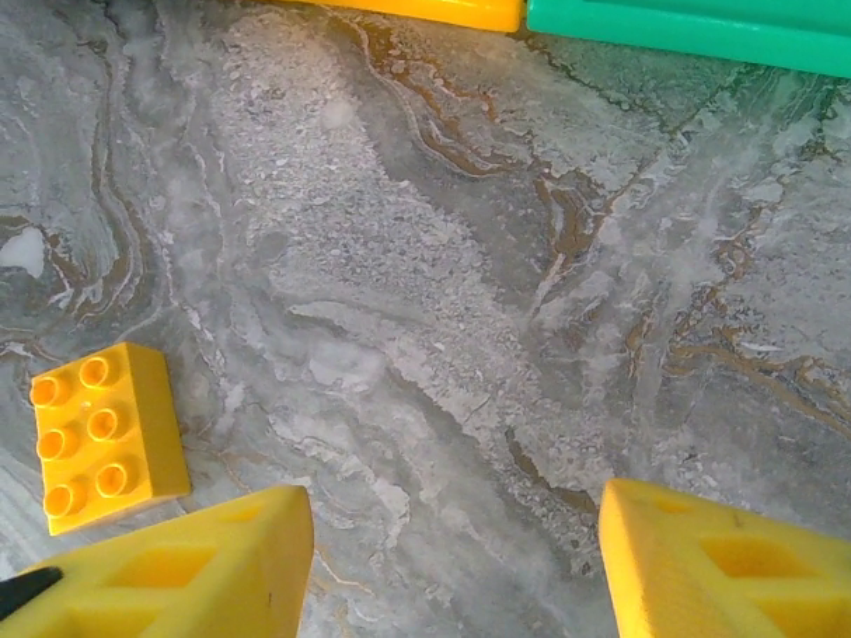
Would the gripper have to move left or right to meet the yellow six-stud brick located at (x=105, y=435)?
Left
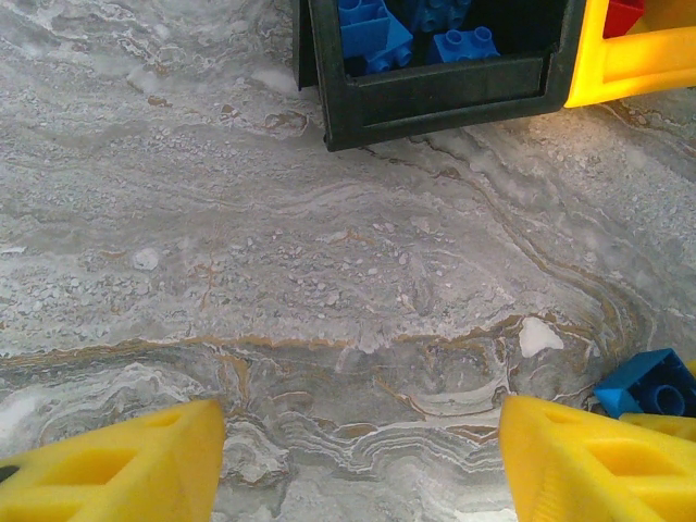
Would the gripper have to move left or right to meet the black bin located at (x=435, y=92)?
Right
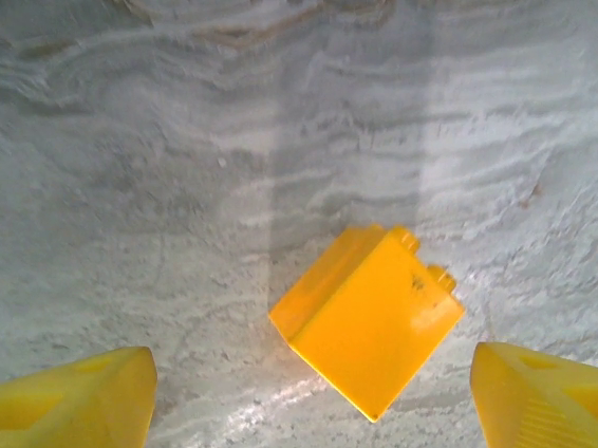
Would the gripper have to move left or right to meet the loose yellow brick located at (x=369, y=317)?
Right
